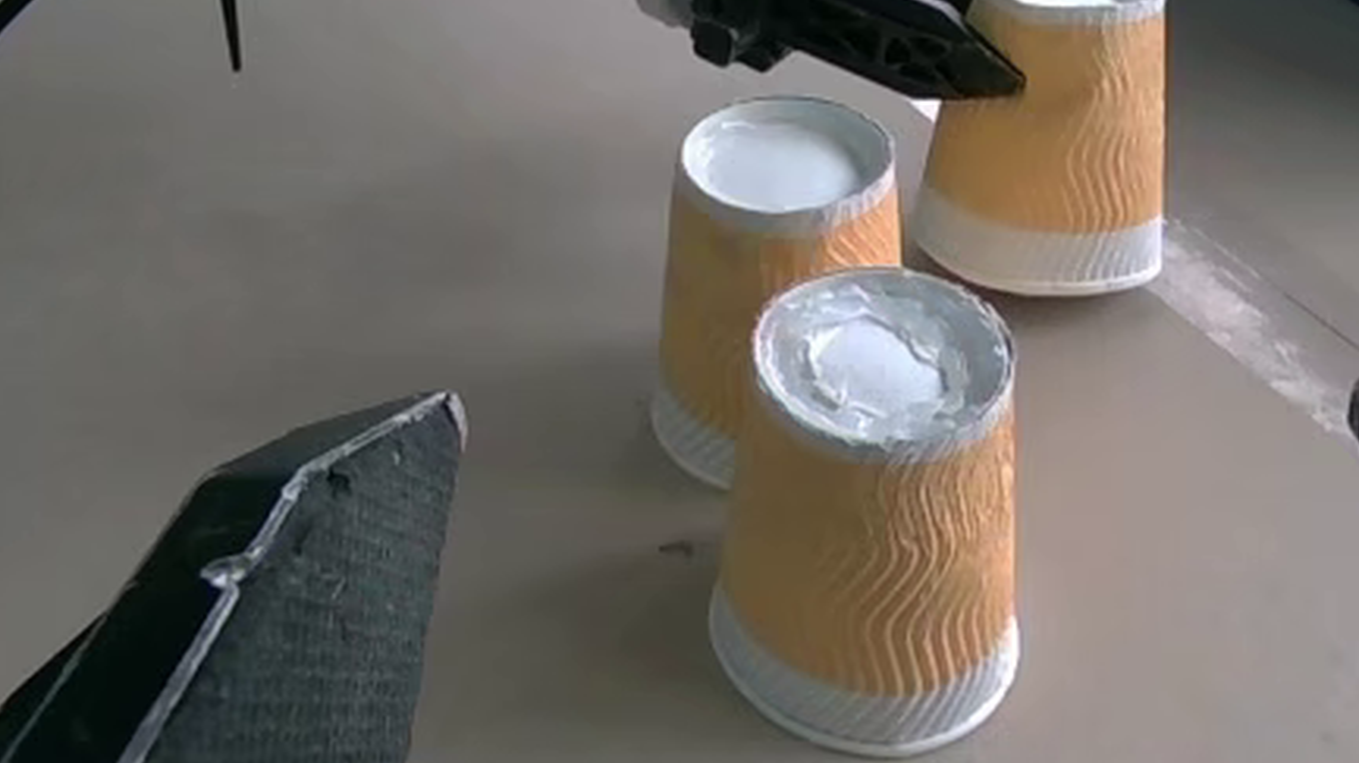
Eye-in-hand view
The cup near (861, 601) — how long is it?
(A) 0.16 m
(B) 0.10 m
(B)
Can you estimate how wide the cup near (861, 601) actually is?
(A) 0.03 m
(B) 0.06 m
(B)
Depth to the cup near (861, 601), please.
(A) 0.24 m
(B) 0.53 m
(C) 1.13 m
(A)
